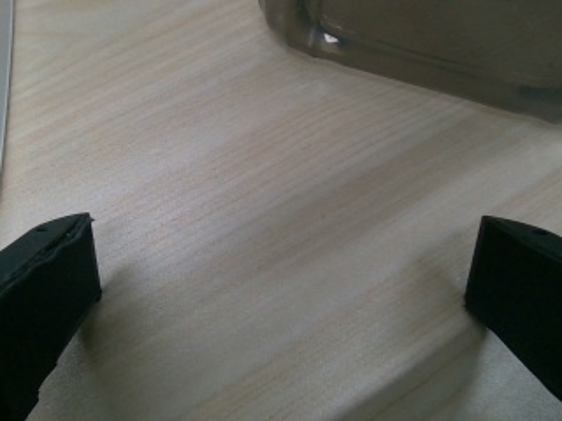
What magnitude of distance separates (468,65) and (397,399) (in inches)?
4.50

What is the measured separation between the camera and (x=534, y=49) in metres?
0.15

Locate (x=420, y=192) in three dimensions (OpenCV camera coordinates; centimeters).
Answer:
(4.1, -0.5, 11.7)

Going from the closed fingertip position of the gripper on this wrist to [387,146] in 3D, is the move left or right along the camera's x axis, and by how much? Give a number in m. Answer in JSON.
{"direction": "right", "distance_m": 0.034}

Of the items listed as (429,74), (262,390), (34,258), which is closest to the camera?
(34,258)

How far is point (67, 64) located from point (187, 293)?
93mm

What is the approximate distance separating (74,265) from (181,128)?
0.06 m

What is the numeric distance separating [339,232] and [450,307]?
0.03 meters

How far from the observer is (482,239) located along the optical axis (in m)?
0.09

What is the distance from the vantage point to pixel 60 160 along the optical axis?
111 millimetres

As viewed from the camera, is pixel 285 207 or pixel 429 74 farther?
pixel 429 74

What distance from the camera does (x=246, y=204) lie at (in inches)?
4.34

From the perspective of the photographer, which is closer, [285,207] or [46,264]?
[46,264]

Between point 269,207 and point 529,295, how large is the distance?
63mm

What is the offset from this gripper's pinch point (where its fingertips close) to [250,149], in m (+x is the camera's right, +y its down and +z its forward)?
(-0.009, -0.026, 0.004)

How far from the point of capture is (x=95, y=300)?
0.09 metres

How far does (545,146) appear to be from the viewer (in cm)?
12.8

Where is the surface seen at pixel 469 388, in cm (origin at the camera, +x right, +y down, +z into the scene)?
(4.5, 4.3, 9.5)

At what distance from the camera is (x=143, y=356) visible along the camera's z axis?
0.09 m

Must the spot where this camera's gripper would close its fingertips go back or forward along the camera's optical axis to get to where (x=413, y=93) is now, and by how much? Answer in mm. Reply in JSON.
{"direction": "forward", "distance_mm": 19}

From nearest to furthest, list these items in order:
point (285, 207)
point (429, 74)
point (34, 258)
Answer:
point (34, 258), point (285, 207), point (429, 74)

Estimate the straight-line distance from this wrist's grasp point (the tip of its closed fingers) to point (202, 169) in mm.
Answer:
31

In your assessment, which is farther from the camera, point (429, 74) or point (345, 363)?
point (429, 74)

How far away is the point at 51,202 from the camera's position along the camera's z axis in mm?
105

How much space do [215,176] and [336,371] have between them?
0.06 metres

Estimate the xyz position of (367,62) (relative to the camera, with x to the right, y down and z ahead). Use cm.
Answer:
(3.0, -5.3, 13.8)

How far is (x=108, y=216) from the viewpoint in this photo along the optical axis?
0.10 meters
